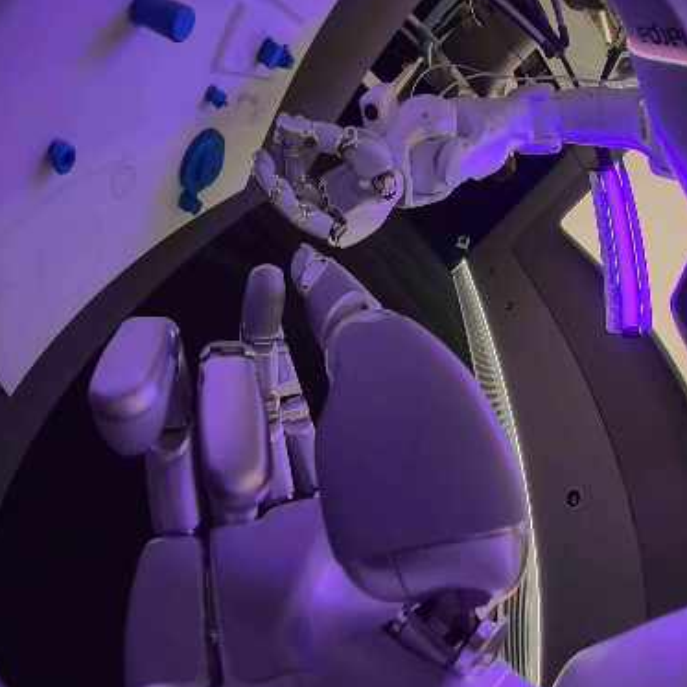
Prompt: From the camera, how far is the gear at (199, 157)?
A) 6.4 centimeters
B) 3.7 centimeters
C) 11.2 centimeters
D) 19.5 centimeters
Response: D

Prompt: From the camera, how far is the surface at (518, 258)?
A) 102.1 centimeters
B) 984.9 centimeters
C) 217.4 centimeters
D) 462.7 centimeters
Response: C

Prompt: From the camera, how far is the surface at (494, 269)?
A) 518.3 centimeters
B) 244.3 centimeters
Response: B

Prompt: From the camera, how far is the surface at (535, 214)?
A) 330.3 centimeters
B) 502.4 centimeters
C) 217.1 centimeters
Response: C

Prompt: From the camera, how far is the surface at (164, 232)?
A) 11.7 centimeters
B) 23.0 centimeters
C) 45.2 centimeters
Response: B

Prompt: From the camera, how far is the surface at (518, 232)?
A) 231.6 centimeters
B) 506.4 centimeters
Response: A

